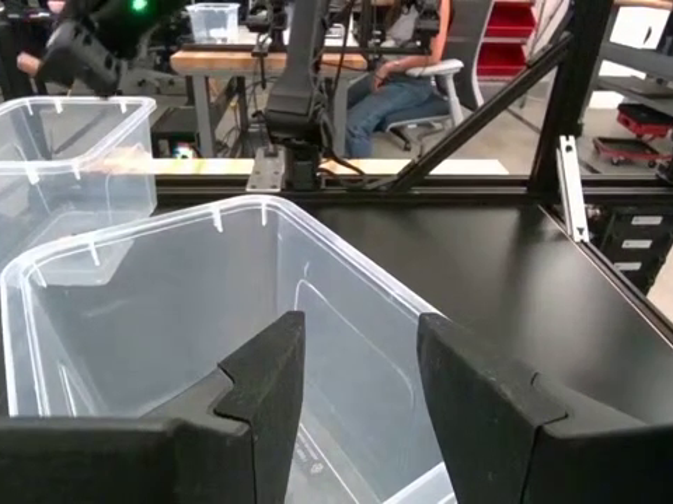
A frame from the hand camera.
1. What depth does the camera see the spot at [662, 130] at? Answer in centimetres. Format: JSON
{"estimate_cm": 335.1}
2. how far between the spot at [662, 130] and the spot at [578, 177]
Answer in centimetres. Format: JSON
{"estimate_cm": 340.9}
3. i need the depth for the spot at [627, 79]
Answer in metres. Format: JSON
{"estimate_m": 3.537}
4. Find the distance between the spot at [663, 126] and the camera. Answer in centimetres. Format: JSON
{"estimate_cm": 335.3}
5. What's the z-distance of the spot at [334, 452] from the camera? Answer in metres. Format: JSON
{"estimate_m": 0.339}
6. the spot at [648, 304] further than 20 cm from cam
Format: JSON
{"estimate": true}
